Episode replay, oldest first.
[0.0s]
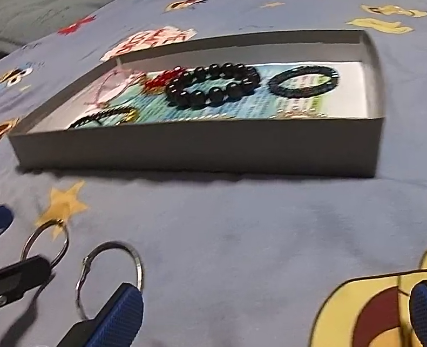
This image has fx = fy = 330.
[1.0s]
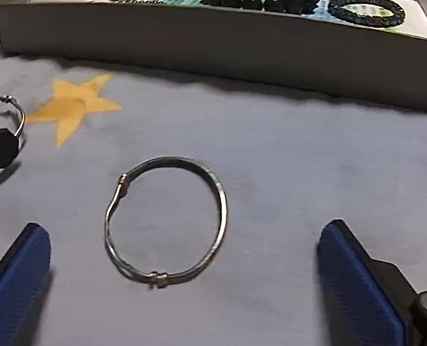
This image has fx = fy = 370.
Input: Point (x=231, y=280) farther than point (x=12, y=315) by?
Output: 3.8 centimetres
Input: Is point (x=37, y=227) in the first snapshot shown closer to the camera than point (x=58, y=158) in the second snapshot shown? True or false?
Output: False
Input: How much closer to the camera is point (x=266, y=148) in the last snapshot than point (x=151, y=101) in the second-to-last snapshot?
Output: 16.8 centimetres
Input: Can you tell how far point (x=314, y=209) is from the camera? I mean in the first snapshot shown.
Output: 15.5 centimetres
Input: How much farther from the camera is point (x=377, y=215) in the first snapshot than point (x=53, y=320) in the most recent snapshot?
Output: 3.1 centimetres
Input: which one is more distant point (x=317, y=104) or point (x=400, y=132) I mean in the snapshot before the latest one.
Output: Point (x=317, y=104)
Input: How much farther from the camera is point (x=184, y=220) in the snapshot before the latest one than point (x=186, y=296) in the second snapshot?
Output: 5.9 centimetres
